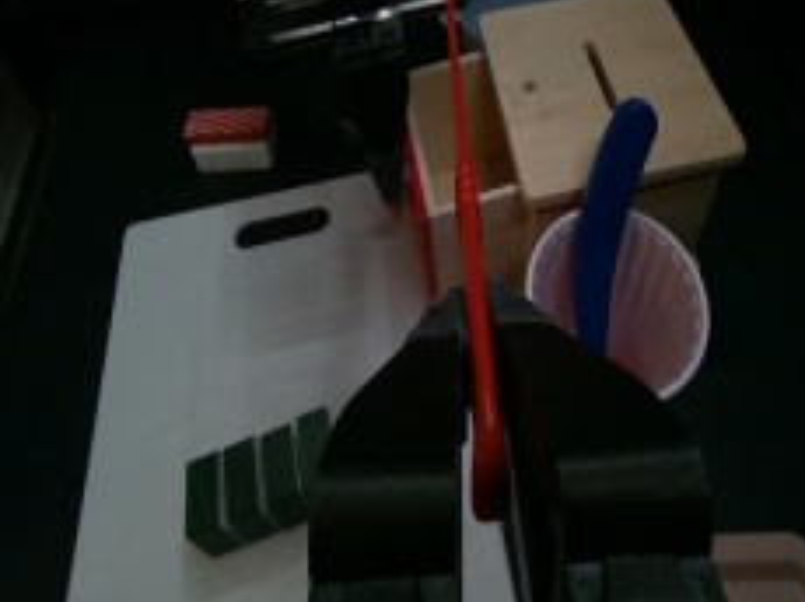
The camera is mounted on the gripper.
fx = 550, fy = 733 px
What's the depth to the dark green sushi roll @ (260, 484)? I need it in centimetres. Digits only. 33.4
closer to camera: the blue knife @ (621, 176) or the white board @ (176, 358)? blue knife
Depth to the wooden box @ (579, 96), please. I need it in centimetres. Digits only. 37.8
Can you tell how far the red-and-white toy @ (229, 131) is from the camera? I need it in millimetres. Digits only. 493
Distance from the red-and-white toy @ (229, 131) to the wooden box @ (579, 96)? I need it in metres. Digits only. 0.312
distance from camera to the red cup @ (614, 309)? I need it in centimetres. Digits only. 36.2
